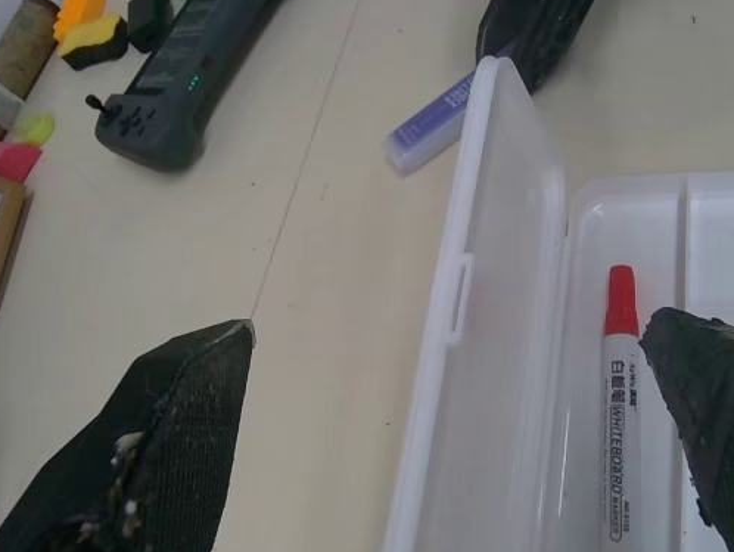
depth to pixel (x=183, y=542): 0.07 m
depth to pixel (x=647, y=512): 0.21 m
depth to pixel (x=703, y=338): 0.08 m
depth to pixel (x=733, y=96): 0.27 m
